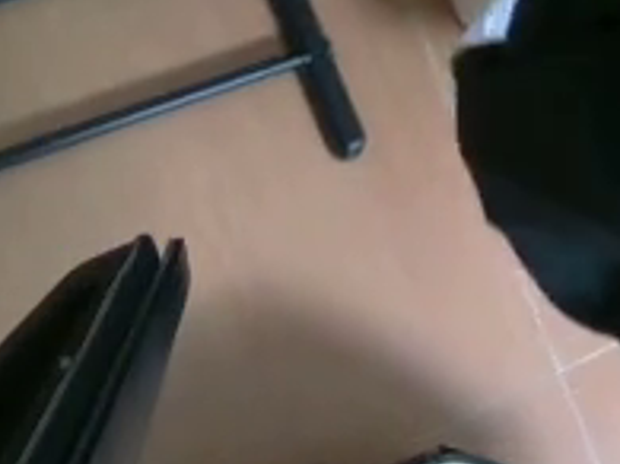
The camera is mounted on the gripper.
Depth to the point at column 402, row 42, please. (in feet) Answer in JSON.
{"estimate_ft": 4.2}
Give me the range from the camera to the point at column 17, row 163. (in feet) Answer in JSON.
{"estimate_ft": 3.8}
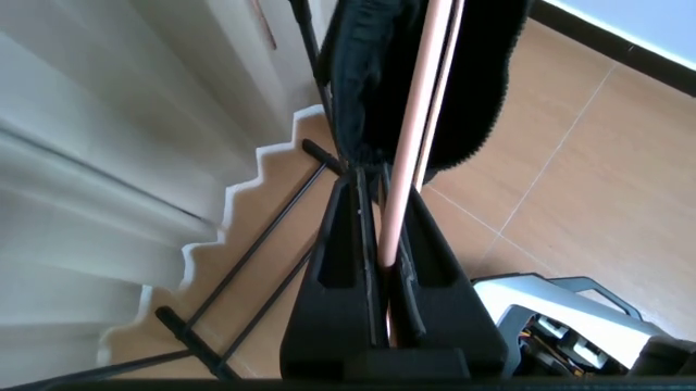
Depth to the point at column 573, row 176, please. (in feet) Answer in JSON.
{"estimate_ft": 4.0}
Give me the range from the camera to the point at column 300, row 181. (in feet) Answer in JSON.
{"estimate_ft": 4.3}
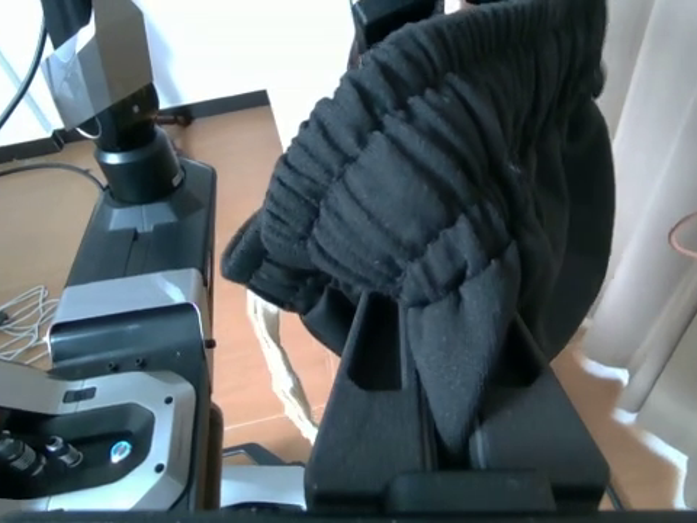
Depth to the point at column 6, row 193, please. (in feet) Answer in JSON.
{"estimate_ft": 8.1}
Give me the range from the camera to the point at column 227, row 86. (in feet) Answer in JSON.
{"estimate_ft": 8.2}
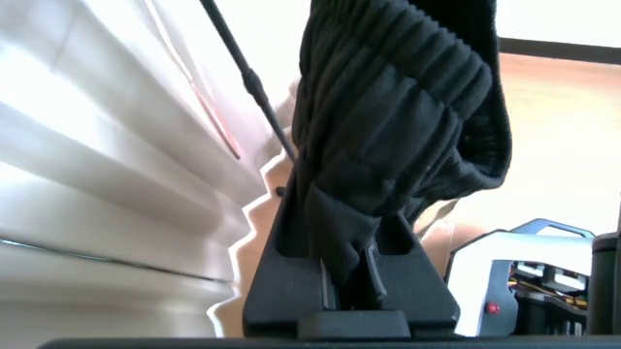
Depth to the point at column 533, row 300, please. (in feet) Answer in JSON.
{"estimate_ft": 3.0}
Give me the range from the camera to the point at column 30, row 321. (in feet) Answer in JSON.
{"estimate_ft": 2.0}
